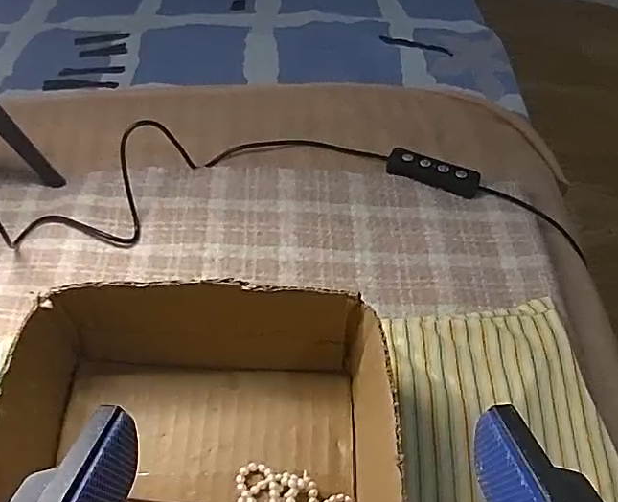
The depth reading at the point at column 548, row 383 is 30.7cm.
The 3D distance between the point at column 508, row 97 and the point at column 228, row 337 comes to 38.0cm.
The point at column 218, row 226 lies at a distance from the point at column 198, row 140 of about 9.4cm.
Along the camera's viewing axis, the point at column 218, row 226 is 38.7cm out.
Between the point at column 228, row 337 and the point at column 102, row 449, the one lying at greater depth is the point at column 228, row 337.
